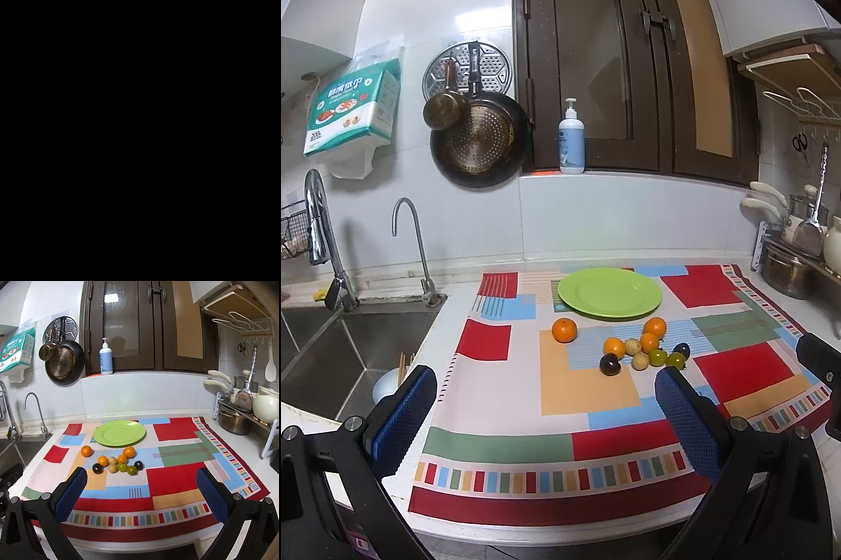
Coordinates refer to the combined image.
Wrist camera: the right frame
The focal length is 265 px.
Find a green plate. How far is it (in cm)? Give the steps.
Location: (609, 297)
Edges: (557, 286), (661, 300)
Size in pixels = sqrt((661 - 557)**2 + (300 - 286)**2) = 105 px
Actual size ~ 21.3 cm
Distance from the camera = focal length * actual size / size in pixels = 265 * 21.3 / 105 = 53.8 cm
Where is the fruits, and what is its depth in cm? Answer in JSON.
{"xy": [635, 351], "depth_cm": 36.1}
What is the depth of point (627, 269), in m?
0.625
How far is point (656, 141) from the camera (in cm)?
55.8
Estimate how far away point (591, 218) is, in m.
0.590
